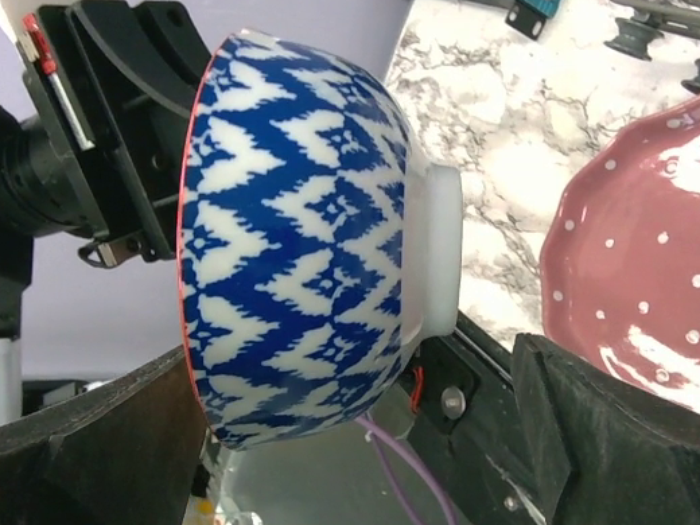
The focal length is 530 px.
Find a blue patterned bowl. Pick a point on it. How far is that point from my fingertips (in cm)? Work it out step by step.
Where the fingertips would meet: at (367, 349), depth ≈ 14.9 cm
Blue patterned bowl: at (319, 225), depth ≈ 10.4 cm
Forward = object depth − fingertip depth = 10.4 − 14.9 = -4.5 cm
Right of the fingertips ≈ -0.8 cm
Down from the fingertips ≈ -3.0 cm
Total distance = √(forward² + right² + down²) = √((-4.5)² + (-0.8)² + (-3.0)²) = 5.5 cm
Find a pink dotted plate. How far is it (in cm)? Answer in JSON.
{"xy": [677, 261], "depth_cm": 30.6}
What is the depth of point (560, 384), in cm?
11.1
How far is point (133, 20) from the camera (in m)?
0.20
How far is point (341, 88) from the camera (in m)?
0.12
